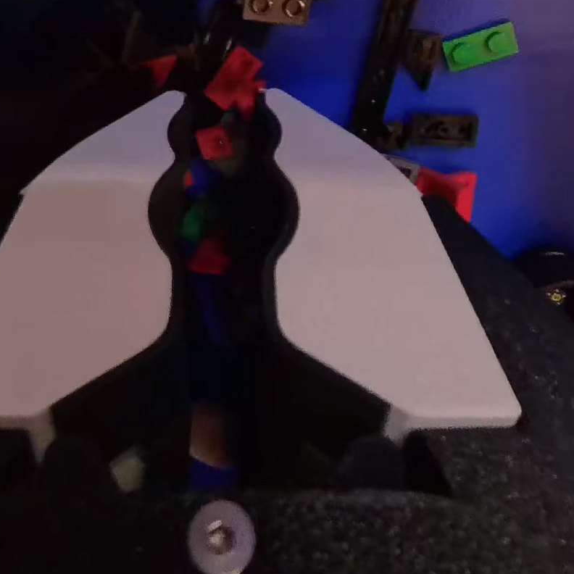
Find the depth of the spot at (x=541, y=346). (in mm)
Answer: 79
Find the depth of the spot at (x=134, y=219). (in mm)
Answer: 88
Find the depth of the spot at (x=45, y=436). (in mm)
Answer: 66
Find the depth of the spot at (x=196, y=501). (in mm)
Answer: 59
